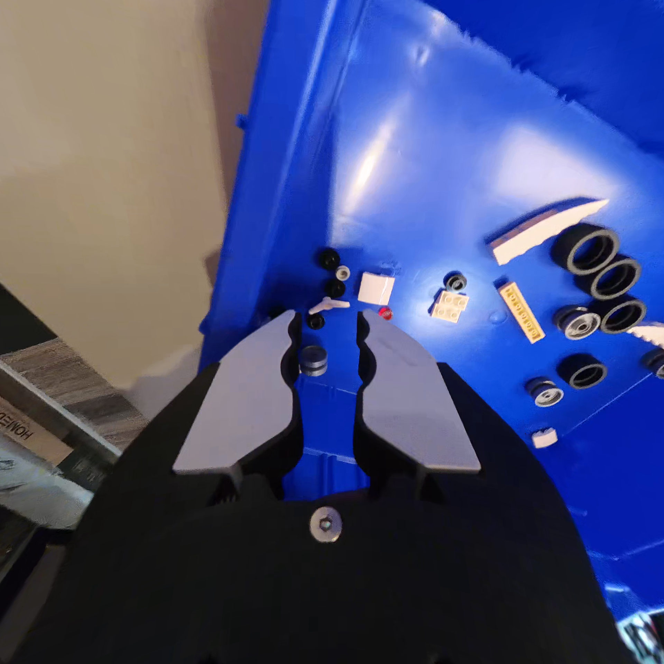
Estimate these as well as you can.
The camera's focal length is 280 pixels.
**Question:** Tell which is farther away: the spot at pixel <351, 116> or the spot at pixel <27, 385>.
A) the spot at pixel <351, 116> B) the spot at pixel <27, 385>
**Answer:** B

**Question:** Tell which is farther away: the spot at pixel <220, 99> or the spot at pixel <353, 382>.
A) the spot at pixel <353, 382> B) the spot at pixel <220, 99>
**Answer:** A

**Question:** Tell which is farther away: the spot at pixel <423, 25> or the spot at pixel <626, 186>.
A) the spot at pixel <626, 186> B) the spot at pixel <423, 25>
**Answer:** A

